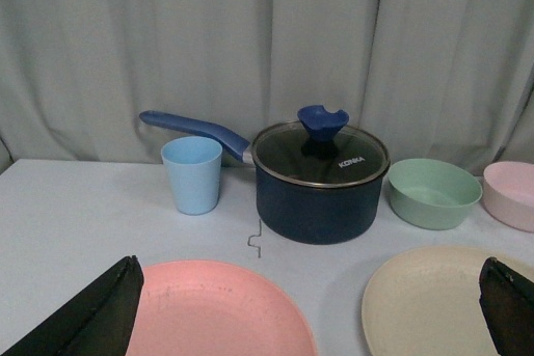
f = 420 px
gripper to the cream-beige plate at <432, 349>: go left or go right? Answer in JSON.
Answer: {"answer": "right"}
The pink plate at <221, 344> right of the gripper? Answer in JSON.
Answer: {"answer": false}
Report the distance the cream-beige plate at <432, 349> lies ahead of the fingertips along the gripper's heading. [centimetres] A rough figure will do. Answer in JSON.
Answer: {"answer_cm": 16}
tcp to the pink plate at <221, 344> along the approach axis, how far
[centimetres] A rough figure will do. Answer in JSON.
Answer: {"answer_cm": 17}
